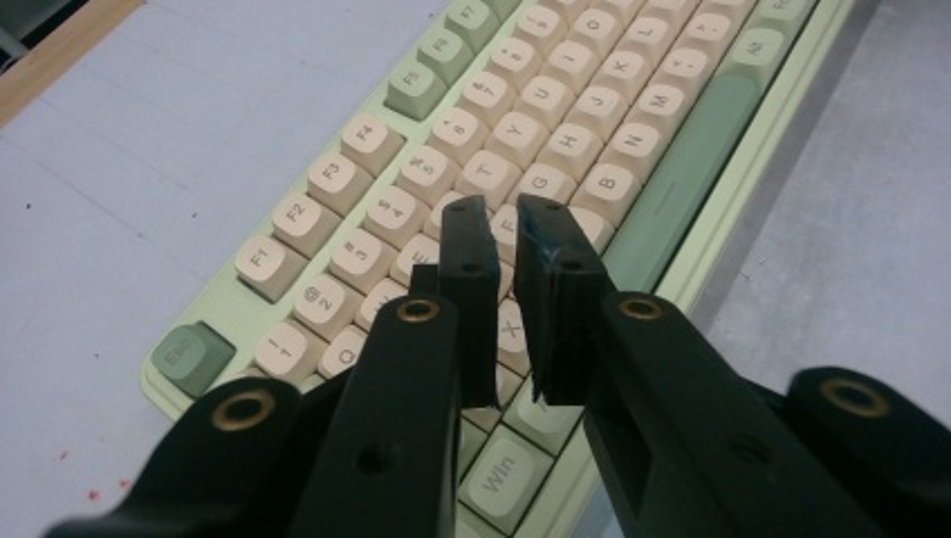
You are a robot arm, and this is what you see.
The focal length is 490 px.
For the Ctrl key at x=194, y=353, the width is 2.0 cm.
